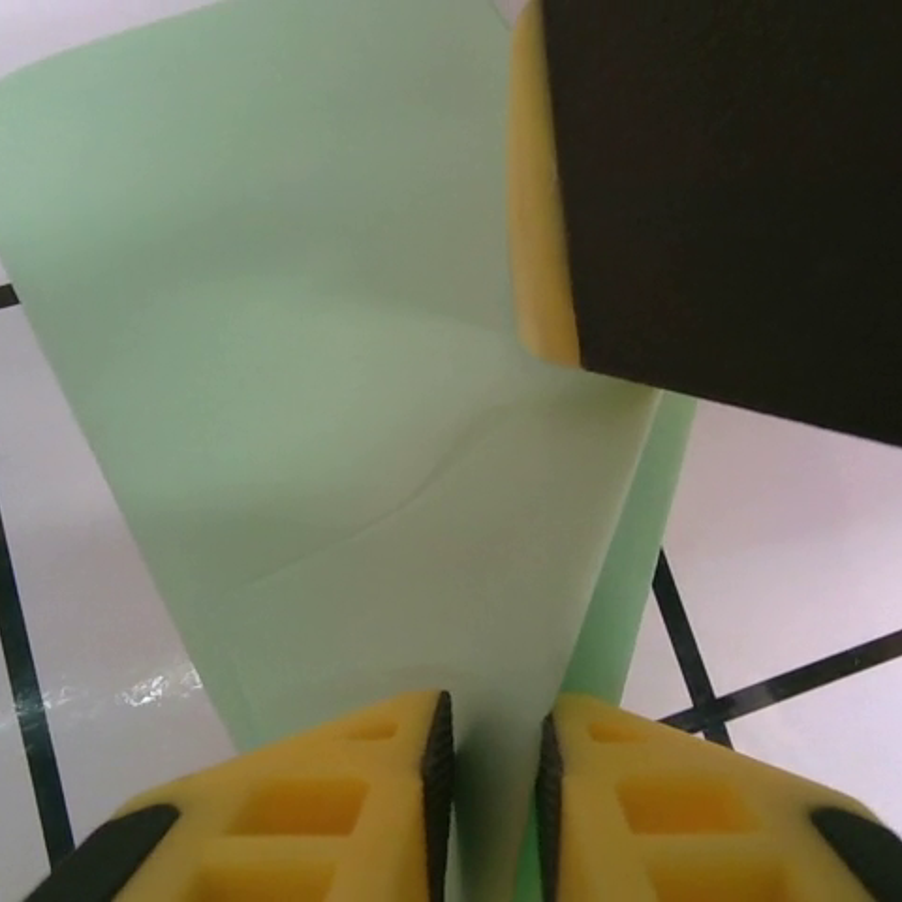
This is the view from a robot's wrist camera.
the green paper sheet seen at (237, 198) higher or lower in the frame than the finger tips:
higher
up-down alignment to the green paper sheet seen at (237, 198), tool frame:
5.5 centimetres up
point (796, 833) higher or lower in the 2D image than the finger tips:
lower
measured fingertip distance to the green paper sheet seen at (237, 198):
9.7 centimetres
